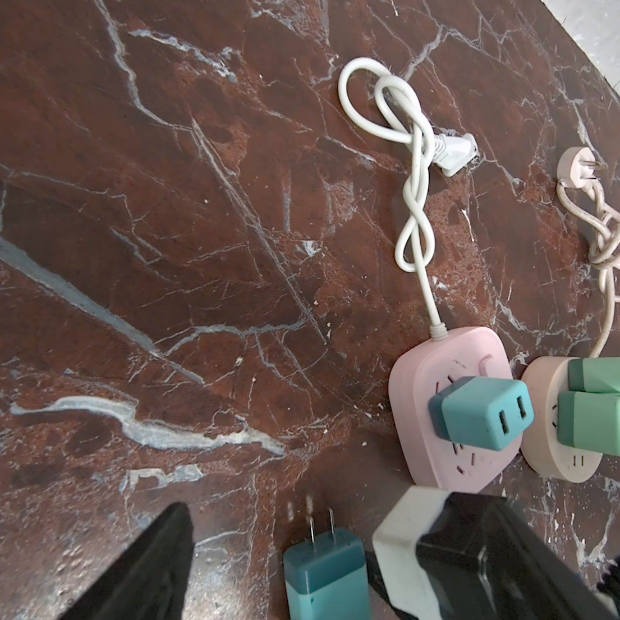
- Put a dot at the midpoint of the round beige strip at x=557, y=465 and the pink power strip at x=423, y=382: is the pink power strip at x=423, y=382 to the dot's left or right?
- left
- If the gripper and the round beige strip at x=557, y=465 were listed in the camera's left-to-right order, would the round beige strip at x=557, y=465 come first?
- no
